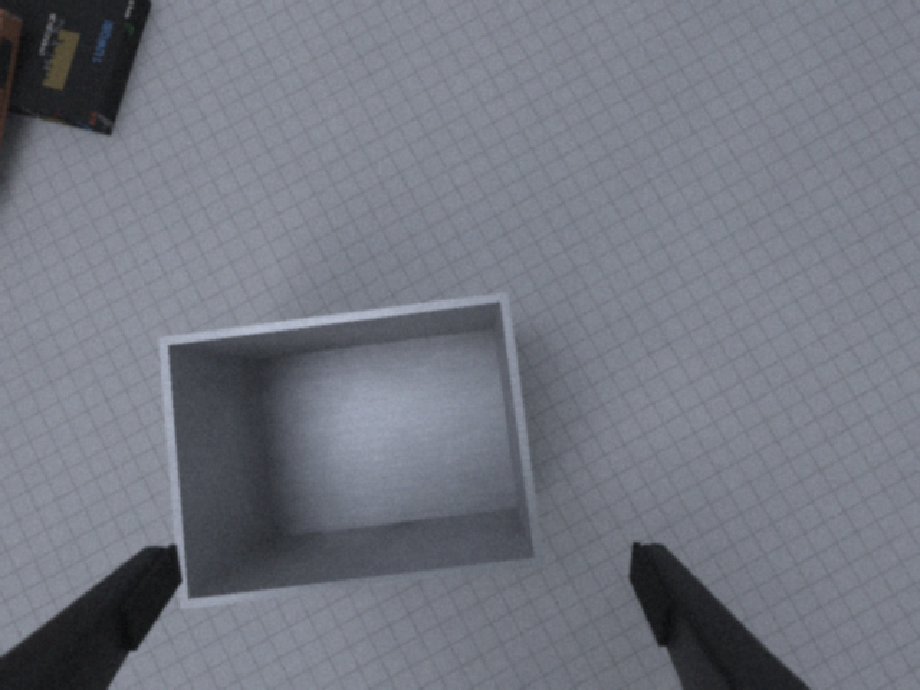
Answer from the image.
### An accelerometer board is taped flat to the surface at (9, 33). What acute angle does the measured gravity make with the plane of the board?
0 deg

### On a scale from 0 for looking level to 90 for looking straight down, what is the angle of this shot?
85 deg

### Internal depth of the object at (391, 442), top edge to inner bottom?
7.6 cm

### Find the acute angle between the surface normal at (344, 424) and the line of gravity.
0 deg

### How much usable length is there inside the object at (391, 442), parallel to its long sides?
10.7 cm

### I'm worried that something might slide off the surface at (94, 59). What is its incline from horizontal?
0 deg

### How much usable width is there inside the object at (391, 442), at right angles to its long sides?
7.9 cm

